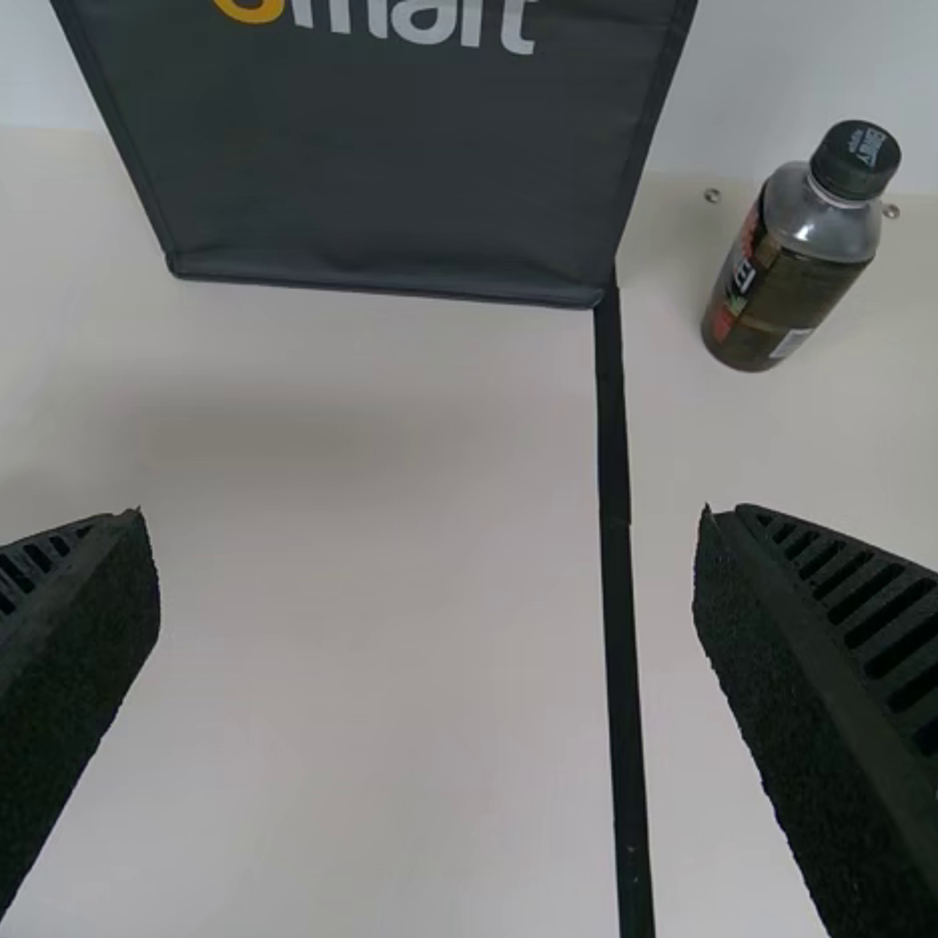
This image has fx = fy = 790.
Claim one says the bottle at x=812, y=229 is the smaller object; claim two says the black cap at x=856, y=159 is the smaller object. Which is wrong, claim two or claim one?
Claim one

Would a computed width ratio of the black cap at x=856, y=159 over the bottle at x=812, y=229 below one be a mistake?
No

To push the bottle at x=812, y=229 off the nearer of the photo's left and right edges, which side of it do I poke, left or right?
Left

If a divider were set up midway between the black strip at x=608, y=329 and the bottle at x=812, y=229, which compartment would the bottle at x=812, y=229 end up in, from the camera's view: left or right?
Right

If something is placed just right of the black strip at x=608, y=329 in the picture, is it on the side of the black strip at x=608, y=329 that faces the black cap at x=856, y=159?
Yes

When handing tools across in bottom-to-top image order, which of the black strip at x=608, y=329 or the black cap at x=856, y=159 passes over first?
The black strip

